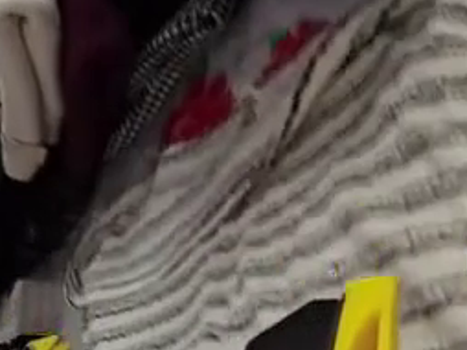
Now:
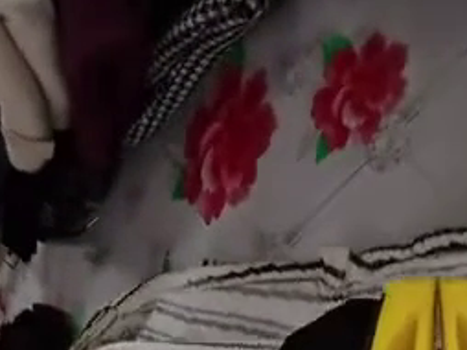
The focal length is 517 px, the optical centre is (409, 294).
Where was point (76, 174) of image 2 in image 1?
[61, 186]
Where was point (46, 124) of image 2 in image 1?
[41, 133]
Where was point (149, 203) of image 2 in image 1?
[126, 203]
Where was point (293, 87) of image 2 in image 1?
[245, 75]
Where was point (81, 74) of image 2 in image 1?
[79, 77]
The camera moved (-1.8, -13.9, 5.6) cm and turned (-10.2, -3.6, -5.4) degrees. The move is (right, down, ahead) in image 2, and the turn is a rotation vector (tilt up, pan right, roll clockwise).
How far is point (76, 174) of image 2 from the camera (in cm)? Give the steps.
Same point in image 1: (61, 186)
Lens distortion: too large to triangulate
Estimated depth ~ 49.2 cm
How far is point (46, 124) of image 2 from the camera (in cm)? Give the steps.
Same point in image 1: (41, 133)
Lens distortion: too large to triangulate
Estimated depth ~ 38.4 cm
